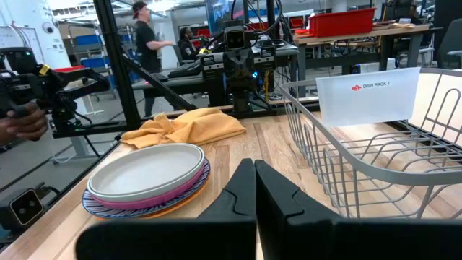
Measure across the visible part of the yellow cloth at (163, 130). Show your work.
Physical size ~ 34.8 cm
Edges: (122, 136), (238, 121)
Apparent size = sqrt((238 - 122)**2 + (136 - 121)**2) = 117 px
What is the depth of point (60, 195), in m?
0.445
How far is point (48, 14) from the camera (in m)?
3.250
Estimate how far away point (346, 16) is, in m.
2.244
